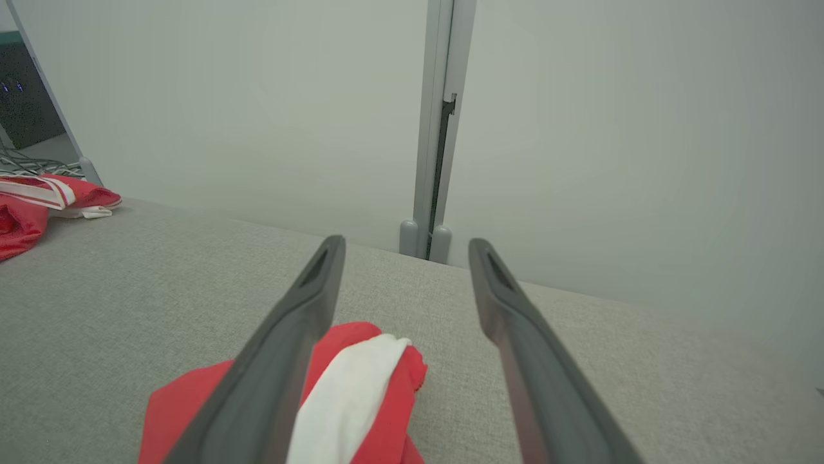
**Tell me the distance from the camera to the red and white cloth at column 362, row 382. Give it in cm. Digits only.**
15.3

